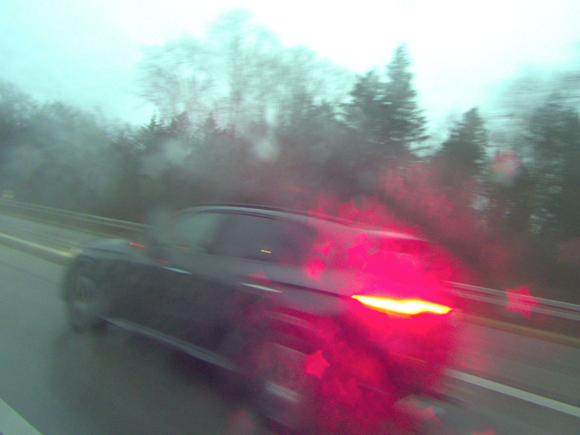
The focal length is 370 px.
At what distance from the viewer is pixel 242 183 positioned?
68.7ft

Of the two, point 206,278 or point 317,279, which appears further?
point 206,278

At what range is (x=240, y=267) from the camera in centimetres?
323

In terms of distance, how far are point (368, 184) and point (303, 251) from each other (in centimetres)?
3370

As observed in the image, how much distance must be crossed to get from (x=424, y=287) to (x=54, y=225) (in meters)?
20.9

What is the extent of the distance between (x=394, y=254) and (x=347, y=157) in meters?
66.2

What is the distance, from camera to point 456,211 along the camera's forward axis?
14.7 m

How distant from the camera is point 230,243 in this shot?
3.35 meters

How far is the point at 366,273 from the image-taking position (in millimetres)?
2383

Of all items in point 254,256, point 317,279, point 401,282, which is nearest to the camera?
point 401,282

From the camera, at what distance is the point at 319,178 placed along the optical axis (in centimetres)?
3697

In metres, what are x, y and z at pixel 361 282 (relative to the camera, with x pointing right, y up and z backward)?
(0.47, -0.41, -2.43)

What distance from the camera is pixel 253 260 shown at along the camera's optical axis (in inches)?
132

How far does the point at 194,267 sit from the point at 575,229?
29096 mm

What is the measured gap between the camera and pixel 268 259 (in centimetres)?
341

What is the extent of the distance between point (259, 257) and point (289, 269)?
656 millimetres

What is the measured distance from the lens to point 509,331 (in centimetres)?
758

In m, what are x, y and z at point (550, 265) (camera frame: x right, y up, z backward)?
(8.55, -1.51, -11.59)

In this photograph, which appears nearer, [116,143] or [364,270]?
[364,270]

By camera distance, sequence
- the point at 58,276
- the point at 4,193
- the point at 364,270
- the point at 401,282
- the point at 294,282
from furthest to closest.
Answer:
the point at 4,193 → the point at 58,276 → the point at 294,282 → the point at 364,270 → the point at 401,282

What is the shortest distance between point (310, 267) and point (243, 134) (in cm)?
1770

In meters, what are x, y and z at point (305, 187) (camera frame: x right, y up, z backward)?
(2.00, 3.47, -45.56)

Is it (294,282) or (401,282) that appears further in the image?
(294,282)
